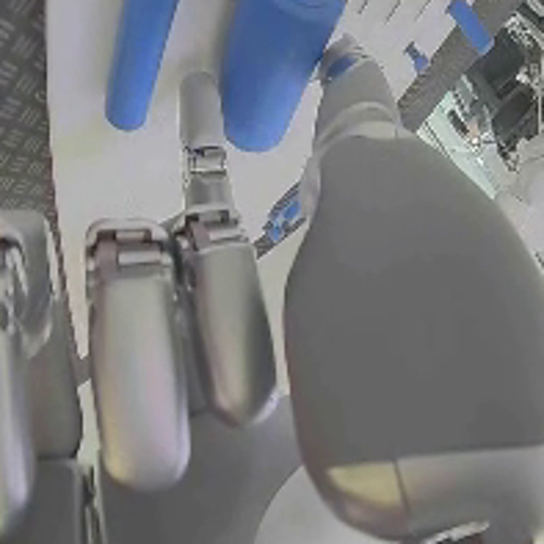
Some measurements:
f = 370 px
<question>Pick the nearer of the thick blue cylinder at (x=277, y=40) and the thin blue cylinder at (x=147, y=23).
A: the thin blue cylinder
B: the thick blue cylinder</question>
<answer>A</answer>
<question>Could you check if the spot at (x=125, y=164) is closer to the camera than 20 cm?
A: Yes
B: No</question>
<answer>A</answer>
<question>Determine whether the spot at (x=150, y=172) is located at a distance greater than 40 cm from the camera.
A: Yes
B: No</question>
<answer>B</answer>
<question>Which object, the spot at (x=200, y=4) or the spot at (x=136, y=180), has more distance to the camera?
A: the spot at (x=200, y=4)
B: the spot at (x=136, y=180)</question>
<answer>B</answer>
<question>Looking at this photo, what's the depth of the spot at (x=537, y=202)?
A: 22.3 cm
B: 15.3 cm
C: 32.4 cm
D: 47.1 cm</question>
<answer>C</answer>
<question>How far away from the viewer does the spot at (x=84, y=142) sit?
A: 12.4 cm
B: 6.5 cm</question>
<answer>A</answer>
